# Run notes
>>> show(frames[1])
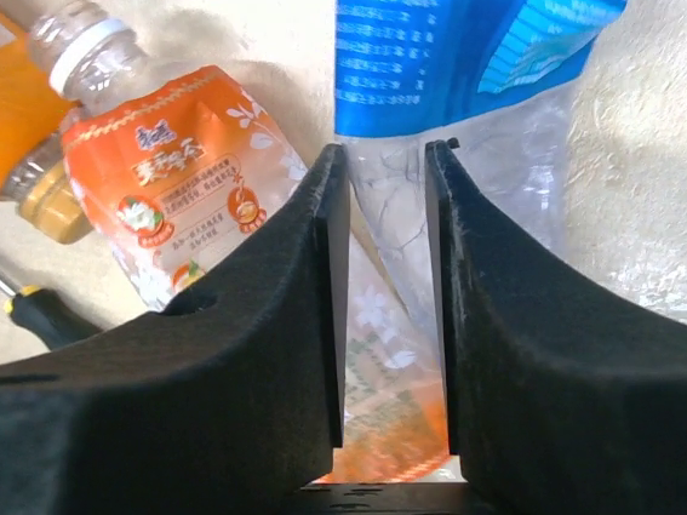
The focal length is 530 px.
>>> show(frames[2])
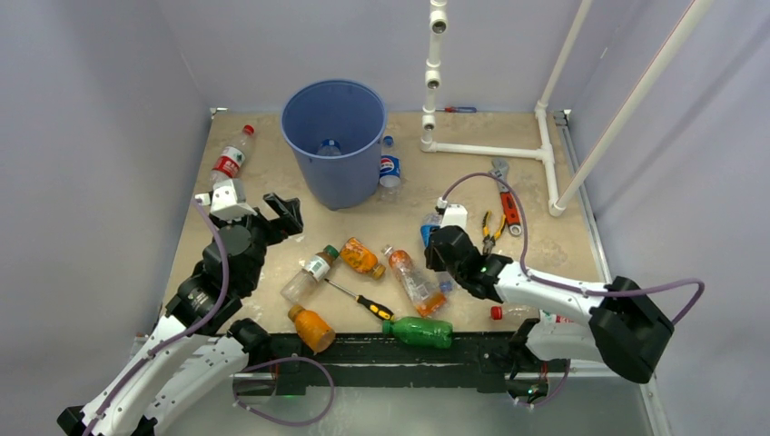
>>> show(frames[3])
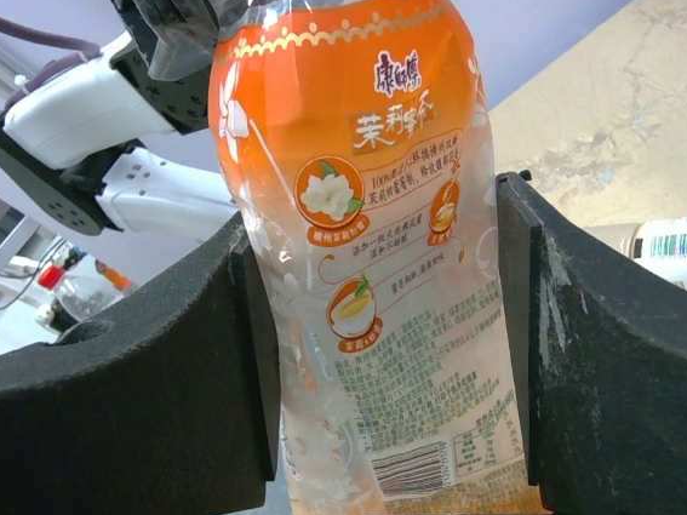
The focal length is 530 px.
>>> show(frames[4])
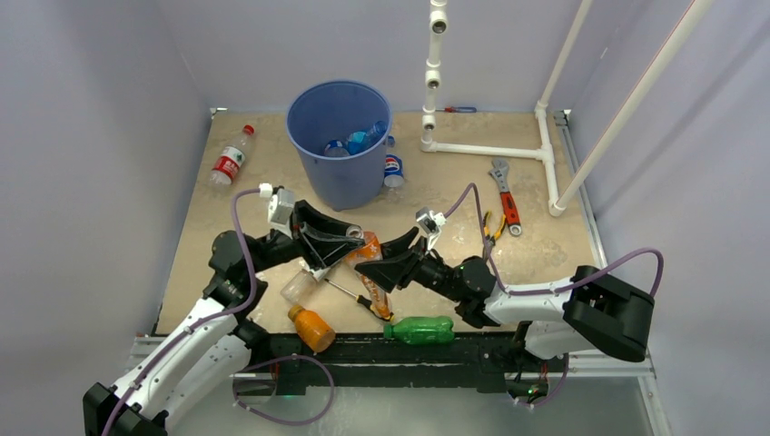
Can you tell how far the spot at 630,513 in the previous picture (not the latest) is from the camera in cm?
6.5 cm.

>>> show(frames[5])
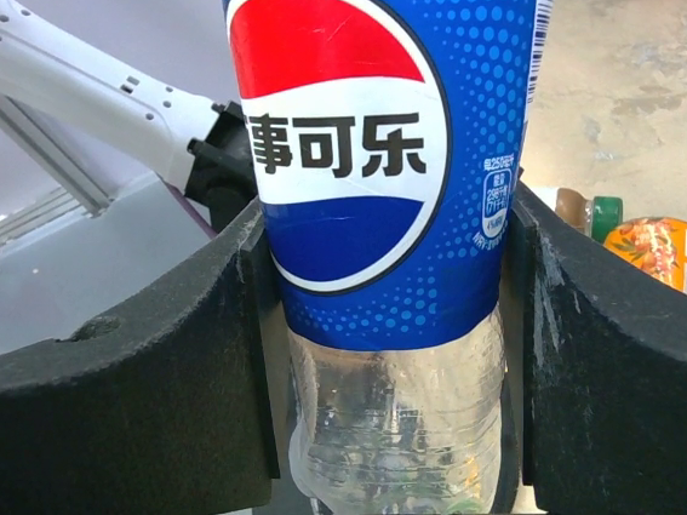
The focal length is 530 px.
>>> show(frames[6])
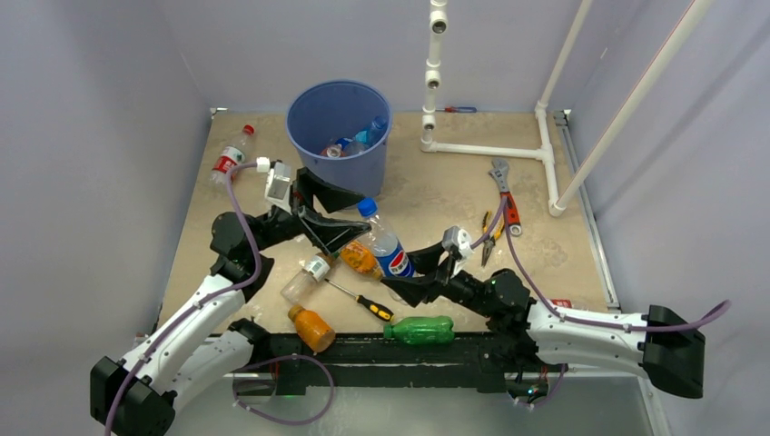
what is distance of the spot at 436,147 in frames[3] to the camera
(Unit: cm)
Its depth is about 10.9 cm.

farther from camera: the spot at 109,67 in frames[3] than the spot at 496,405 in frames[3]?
Yes.

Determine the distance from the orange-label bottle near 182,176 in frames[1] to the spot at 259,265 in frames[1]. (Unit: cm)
Around 11.1 cm, point to point.

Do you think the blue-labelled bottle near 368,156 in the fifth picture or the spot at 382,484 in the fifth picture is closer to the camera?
The blue-labelled bottle near 368,156 in the fifth picture, I think.

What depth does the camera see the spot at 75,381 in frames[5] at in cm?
I'd estimate 6.7 cm.

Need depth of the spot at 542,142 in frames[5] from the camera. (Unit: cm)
Around 60.5 cm.

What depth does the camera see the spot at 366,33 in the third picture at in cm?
Roughly 10.2 cm.

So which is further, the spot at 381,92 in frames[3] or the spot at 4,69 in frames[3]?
The spot at 4,69 in frames[3] is the farther one.

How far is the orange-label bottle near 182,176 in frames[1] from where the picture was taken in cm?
Roughly 17.9 cm from the viewpoint.

